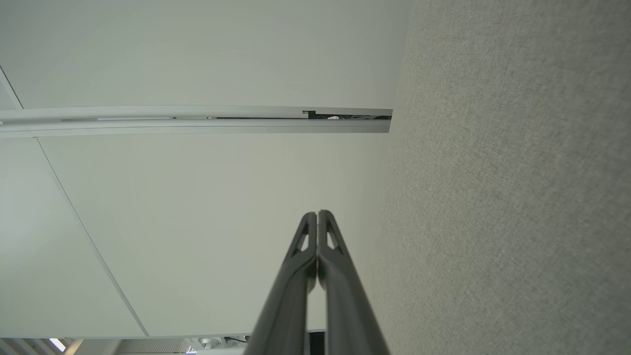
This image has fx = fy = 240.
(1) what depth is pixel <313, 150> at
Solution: Roughly 27.5 inches.
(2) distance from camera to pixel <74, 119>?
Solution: The camera is 25.7 inches from pixel <74, 119>.
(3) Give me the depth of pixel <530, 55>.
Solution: The camera is 5.5 inches from pixel <530, 55>.
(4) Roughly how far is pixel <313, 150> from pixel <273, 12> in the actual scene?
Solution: I'd say 13.2 inches.
